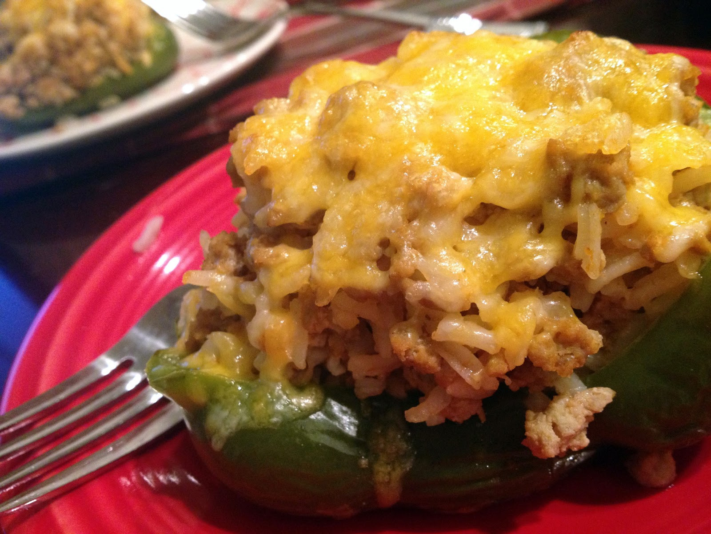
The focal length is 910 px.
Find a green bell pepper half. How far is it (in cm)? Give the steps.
Pixel: (350, 445)
Endpoints: (151, 381), (585, 459)
Size in the image = √((585 - 151)² + (459 - 381)²) = 441 px
True size ≈ 7.0 cm
Distance from the camera = focal length × true size / size in the image = 910 × 7.0 / 441 = 14.4 cm
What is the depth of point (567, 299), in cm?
13.3
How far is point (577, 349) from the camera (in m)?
0.132
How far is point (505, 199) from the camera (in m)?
0.130
